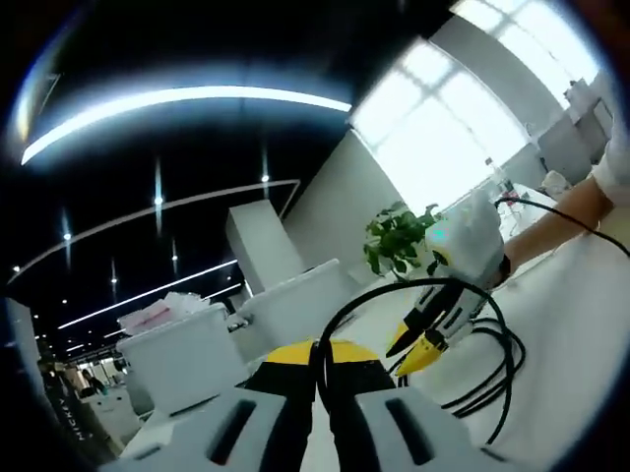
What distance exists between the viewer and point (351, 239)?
335.6 centimetres

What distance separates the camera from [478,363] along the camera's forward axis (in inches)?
6.02

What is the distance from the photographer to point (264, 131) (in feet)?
7.853

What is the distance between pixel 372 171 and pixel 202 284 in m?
4.835

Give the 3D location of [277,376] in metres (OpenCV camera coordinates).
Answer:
(-0.018, 0.054, 0.068)

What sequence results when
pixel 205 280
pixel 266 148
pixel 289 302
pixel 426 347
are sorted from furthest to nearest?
pixel 205 280 → pixel 266 148 → pixel 289 302 → pixel 426 347

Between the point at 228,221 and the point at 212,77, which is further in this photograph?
the point at 228,221

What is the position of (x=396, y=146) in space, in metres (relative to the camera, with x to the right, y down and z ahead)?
(0.947, -1.191, 2.335)

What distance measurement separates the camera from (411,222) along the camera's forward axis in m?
0.819

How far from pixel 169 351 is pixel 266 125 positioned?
8.605 ft

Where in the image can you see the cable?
[489,354]

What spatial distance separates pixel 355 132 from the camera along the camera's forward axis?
8.854 feet

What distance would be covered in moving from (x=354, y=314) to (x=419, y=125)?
2.285m

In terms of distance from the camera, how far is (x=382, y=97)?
2189 millimetres

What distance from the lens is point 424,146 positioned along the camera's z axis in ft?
6.737

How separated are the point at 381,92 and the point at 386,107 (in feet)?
0.780

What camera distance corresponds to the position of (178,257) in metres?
3.653

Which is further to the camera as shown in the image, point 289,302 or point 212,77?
point 212,77
